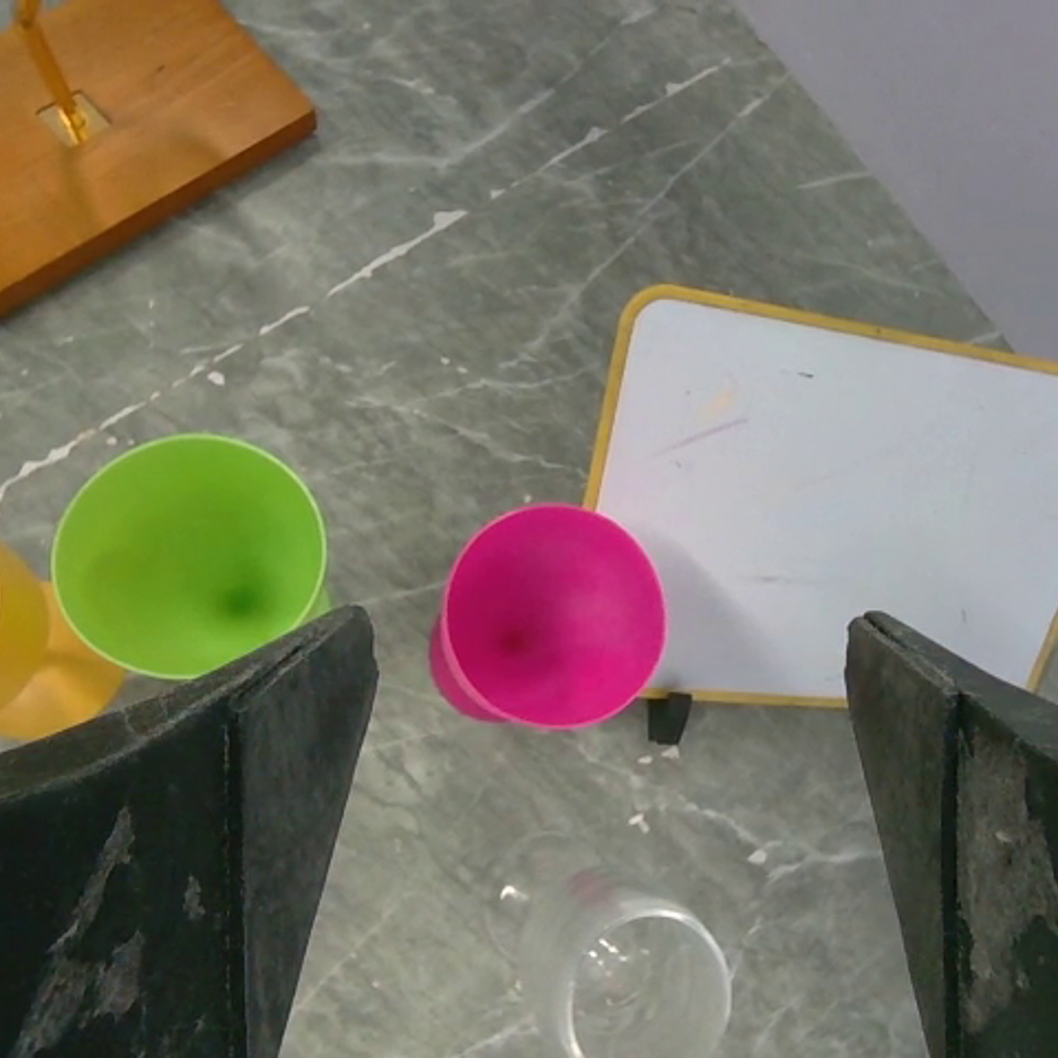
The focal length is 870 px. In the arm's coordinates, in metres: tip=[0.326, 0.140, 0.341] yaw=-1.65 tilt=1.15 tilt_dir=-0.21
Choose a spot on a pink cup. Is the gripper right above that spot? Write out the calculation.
Pink cup: pixel (549, 616)
Spot straight below the gripper: (483, 688)
Gap right in the image ~ 0.034 m
Gap up in the image ~ 0.037 m
Image right, in the arm's axes = (cos(yaw), sin(yaw)) = (cos(-1.65), sin(-1.65)) = (-0.079, -0.997)
Image up, in the arm's axes = (-sin(yaw), cos(yaw)) = (0.997, -0.079)
Move = gap right * image right + gap up * image up = 0.034 * (-0.079, -0.997) + 0.037 * (0.997, -0.079) = (0.034, -0.037) m
Goal = tip + move = (0.326, 0.140) + (0.034, -0.037) = (0.360, 0.103) m
Distance to move = sqrt(0.034**2 + (-0.037)**2) = 0.050 m
Lined up (within 0.02 m)? 0.050 >= 0.02, so no
